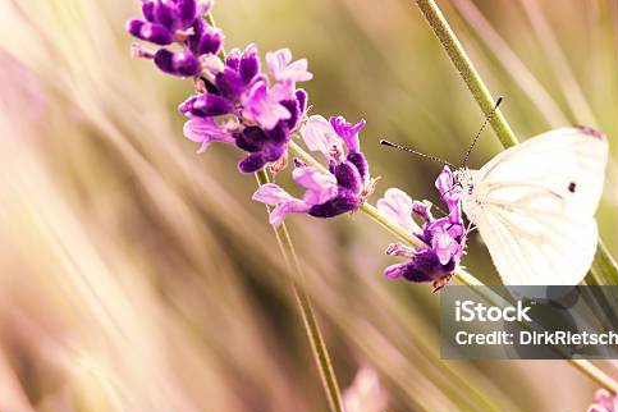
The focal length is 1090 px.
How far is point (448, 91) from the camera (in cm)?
24.0
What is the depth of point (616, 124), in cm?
20.4
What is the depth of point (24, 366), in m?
0.232
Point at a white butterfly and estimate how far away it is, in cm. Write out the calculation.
Position in the image: (540, 206)
Edges: (511, 284), (568, 127)
Size in pixels = sqrt((568 - 511)^2 + (284 - 127)^2) = 167 px
True size: about 2.8 cm
Depth = focal length * true size / size in pixels = 1090 * 2.8 / 167 = 18.3 cm
